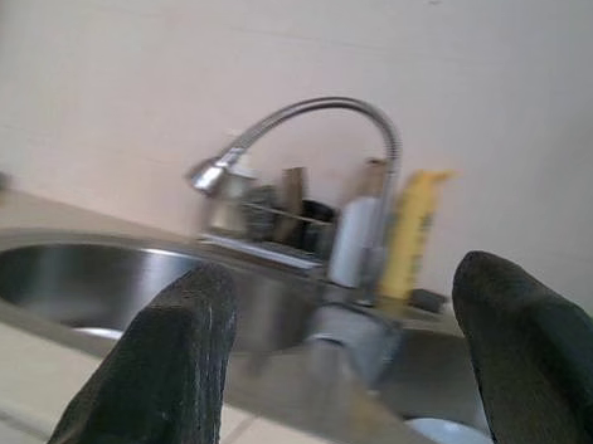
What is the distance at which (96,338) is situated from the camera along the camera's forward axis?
361mm

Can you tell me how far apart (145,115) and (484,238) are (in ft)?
1.99

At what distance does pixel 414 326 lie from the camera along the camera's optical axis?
2.115 ft

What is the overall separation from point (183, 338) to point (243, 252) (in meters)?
0.72

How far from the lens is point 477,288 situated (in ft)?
0.30

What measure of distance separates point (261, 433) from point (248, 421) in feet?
0.04

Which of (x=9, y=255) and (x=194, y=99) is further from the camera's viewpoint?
(x=194, y=99)

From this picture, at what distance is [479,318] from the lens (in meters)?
0.09

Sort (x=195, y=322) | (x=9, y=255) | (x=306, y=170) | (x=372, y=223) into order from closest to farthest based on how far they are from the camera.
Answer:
(x=195, y=322), (x=9, y=255), (x=372, y=223), (x=306, y=170)

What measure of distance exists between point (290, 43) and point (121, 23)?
0.32 meters

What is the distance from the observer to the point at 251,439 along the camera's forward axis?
10.53 inches

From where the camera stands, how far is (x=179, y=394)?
0.198ft

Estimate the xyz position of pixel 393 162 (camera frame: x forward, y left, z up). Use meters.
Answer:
(0.673, -0.127, 0.078)

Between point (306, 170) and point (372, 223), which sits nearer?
point (372, 223)

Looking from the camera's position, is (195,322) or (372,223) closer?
(195,322)

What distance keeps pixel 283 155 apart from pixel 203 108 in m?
0.17

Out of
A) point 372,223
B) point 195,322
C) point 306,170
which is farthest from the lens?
point 306,170

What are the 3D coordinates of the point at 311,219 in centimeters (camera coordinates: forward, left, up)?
(75.4, -2.2, 0.3)

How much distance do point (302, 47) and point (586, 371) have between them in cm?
84.4

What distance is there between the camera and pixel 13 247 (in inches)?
23.01

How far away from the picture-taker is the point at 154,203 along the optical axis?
0.91 m

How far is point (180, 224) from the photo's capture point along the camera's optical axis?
89.2 cm

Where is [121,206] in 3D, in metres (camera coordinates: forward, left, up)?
(0.923, 0.316, 0.027)
